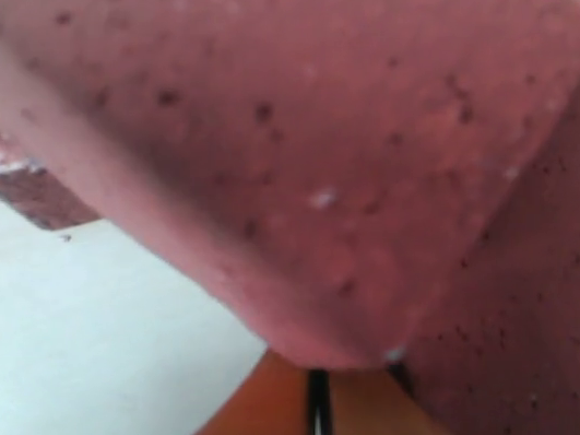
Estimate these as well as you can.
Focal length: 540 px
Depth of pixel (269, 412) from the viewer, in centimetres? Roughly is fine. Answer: 8 centimetres
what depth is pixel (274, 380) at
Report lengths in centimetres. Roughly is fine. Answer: 9 centimetres
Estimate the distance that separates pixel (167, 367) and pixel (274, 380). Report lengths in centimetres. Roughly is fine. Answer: 6 centimetres
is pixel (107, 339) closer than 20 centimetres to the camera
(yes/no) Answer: yes
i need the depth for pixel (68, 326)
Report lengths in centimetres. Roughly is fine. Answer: 14 centimetres
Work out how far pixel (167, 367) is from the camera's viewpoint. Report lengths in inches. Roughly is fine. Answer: 6 inches
